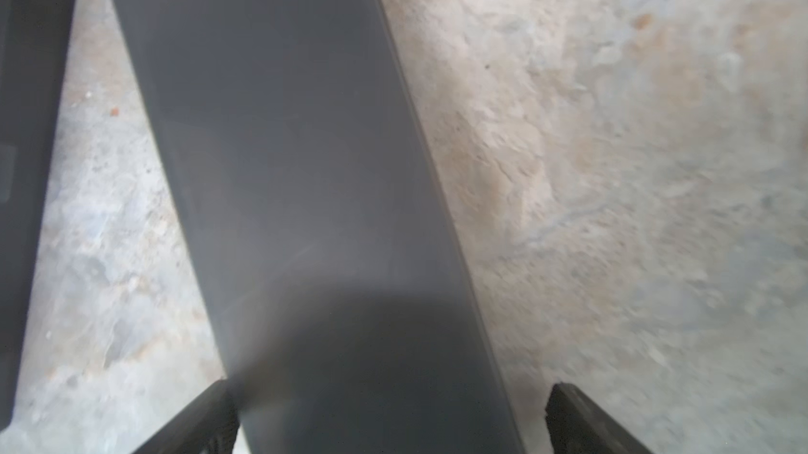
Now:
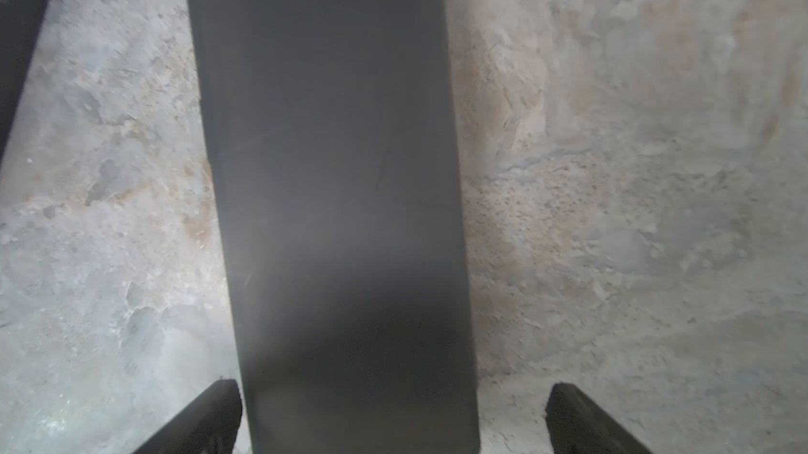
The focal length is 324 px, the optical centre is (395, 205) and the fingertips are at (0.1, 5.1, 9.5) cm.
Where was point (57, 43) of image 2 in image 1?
[60, 218]
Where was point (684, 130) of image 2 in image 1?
[708, 161]
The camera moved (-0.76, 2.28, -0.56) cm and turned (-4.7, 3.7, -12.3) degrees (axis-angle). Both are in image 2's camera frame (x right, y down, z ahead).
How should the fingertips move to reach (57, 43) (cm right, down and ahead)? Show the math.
Same point in image 1: (60, 218)
Lens distortion: small, but non-square pixels can throw off triangulation
Depth ≈ 12.1 cm
Right of the camera ≈ -12.6 cm
Down from the camera ≈ -5.7 cm
Offset = (right, down, depth) − fingertips = (-12.6, -5.7, 12.1) − (0.1, 5.1, 9.5) = (-12.7, -10.8, 2.6) cm
Between the fingers? no
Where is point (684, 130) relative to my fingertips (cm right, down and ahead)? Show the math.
Same point in image 1: (708, 161)
Lens distortion: small
Corrected for the turn = (708, 161) rotated by (4.7, -3.7, 12.3) degrees = (676, 200)
Disparity in y = 200 − 130 = 70 px
Pixels from centre = 200 − 205 = -5 px
Depth = (focal length × move down − pixels from centre × move ahead) ÷ disparity = (324 × 2.28 − (-5) × (-0.56)) ÷ 70 = (738.72 − 2.8) ÷ 70 = 735.92 ÷ 70 = 10.5 cm
Right of the camera = (x − centre x) × depth ÷ focal length = (684 − 395) × 10.5 ÷ 324 = 9.4 cm
Down from the camera = (y − centre y) × depth ÷ focal length = (130 − 205) × 10.5 ÷ 324 = -2.4 cm
Offset = (right, down, depth) − fingertips = (9.4, -2.4, 10.5) − (0.1, 5.1, 9.5) = (9.3, -7.5, 1.0) cm
Between the fingers? no
